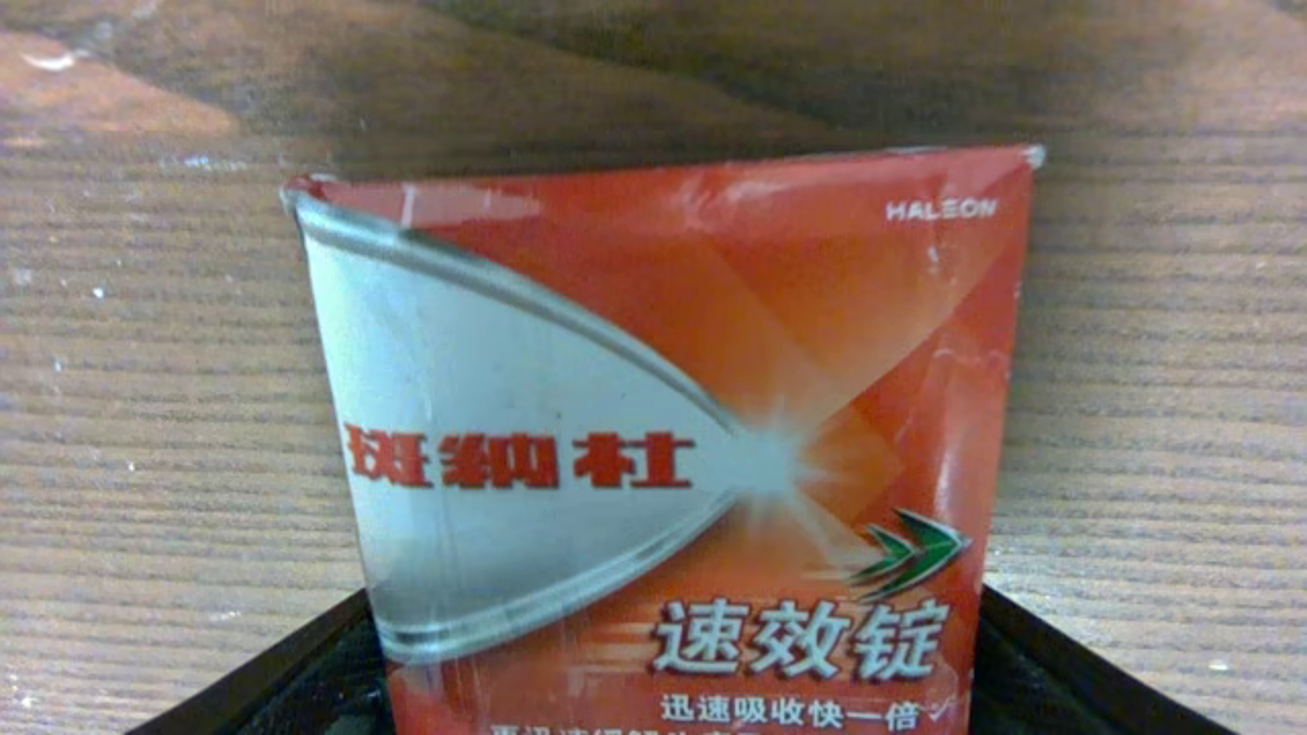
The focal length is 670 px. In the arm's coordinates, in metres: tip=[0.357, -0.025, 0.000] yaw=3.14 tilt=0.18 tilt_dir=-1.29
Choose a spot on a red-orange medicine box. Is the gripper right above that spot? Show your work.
Red-orange medicine box: at (674, 450)
Where the gripper would land: (656, 562)
Offset right in the picture ~ 0.004 m
Offset up in the picture ~ 0.036 m
Picture right, in the arm's axes = (cos(yaw), sin(yaw)) = (cos(3.14), sin(3.14)) = (-1.000, 0.002)
Picture up, in the arm's axes = (-sin(yaw), cos(yaw)) = (-0.002, -1.000)
Move = offset right * picture right + offset up * picture up = 0.004 * (-1.000, 0.002) + 0.036 * (-0.002, -1.000) = (-0.004, -0.036) m
Target = tip + move = (0.357, -0.025) + (-0.004, -0.036) = (0.353, -0.061) m
Distance to move = sqrt((-0.004)**2 + (-0.036)**2) = 0.036 m
Lined up (within 0.02 m)? 0.036 >= 0.02, so no
